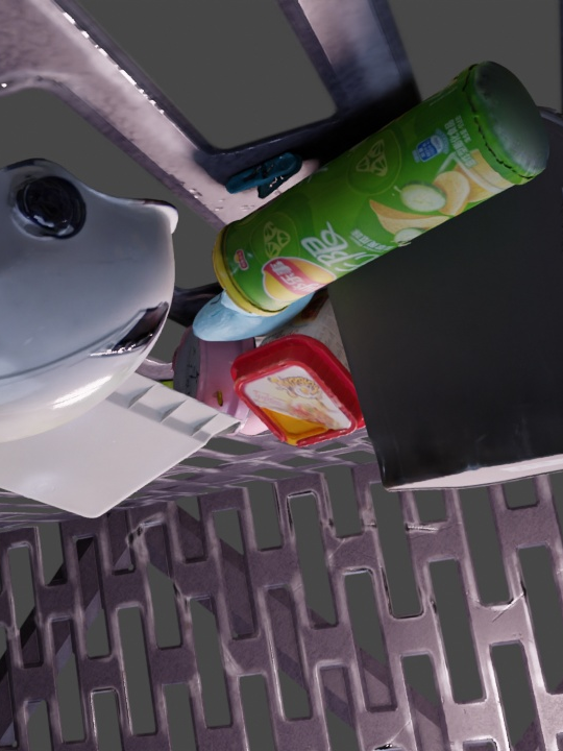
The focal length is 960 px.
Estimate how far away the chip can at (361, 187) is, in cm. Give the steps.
Opposite edges: (229, 300), (533, 102)
Actual span parallel to the image plane ≈ 22.4 cm
Apparent span = sqrt((533 - 229)^2 + (300 - 102)^2) = 363 px
Depth = focal length * actual span / apparent span = 960 * 22.4 / 363 = 59.2 cm
